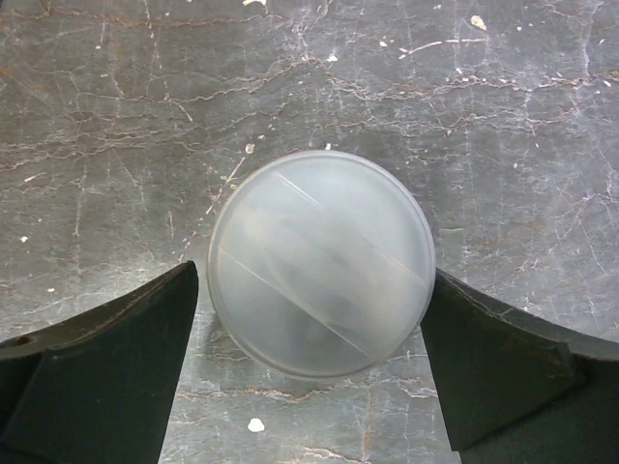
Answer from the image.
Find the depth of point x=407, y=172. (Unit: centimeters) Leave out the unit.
18.4

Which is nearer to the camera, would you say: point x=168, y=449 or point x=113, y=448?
point x=113, y=448

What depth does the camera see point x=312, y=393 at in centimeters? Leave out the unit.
17.8

